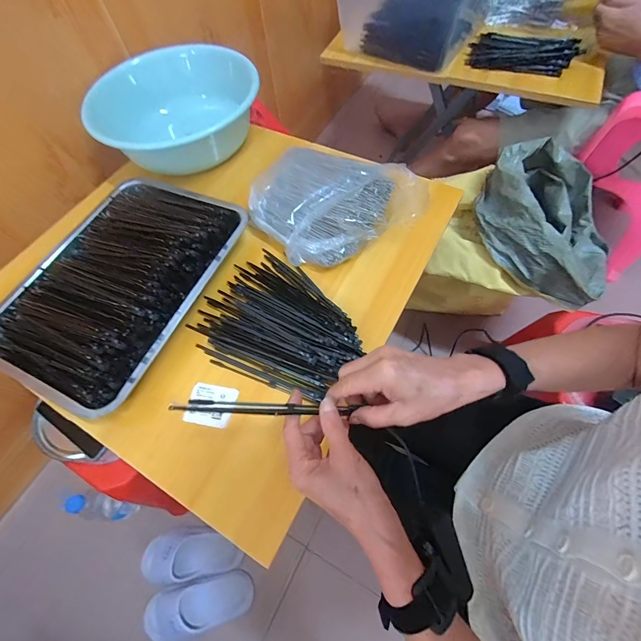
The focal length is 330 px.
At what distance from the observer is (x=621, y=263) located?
1019 mm

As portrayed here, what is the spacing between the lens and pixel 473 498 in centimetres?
41.6

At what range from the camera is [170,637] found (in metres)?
0.660

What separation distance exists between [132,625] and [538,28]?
1678mm

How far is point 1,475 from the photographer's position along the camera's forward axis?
787 mm

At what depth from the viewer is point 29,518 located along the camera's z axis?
0.819 meters

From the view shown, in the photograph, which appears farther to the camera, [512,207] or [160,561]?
[160,561]

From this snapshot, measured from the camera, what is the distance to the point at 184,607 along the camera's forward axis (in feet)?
2.290

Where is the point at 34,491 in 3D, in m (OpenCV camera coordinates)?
(-0.724, 0.434, 0.842)

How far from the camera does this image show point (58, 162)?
24.44 inches

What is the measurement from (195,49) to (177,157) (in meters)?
0.194

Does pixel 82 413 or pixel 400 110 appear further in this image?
pixel 400 110

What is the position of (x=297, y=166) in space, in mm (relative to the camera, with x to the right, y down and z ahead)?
(-39, -254, 547)

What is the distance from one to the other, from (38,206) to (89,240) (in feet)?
0.757

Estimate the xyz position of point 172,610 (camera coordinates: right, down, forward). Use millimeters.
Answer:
(-308, 604, 691)

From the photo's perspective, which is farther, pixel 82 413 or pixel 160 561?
pixel 160 561

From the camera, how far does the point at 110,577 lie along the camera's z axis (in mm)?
828

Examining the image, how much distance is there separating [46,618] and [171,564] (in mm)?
333

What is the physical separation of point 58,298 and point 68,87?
0.418m

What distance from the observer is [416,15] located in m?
0.647

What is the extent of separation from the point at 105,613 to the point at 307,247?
98.8 cm

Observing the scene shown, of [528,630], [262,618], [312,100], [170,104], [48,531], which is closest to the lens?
[528,630]

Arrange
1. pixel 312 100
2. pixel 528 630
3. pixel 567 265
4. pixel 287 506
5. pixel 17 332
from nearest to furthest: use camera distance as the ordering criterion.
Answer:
pixel 528 630 < pixel 287 506 < pixel 17 332 < pixel 567 265 < pixel 312 100
